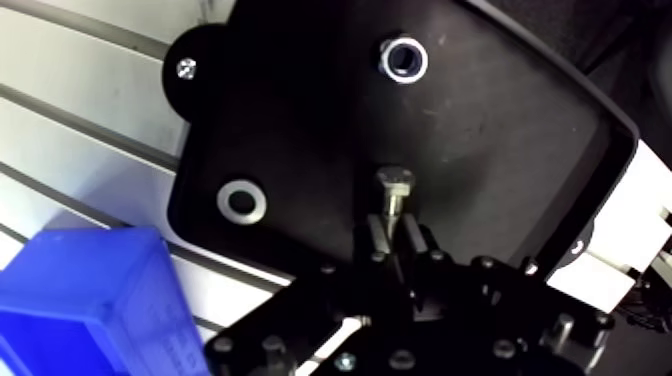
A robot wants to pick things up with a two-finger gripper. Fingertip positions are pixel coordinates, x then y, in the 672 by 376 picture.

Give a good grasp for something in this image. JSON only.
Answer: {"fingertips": [[369, 96], [427, 16]]}

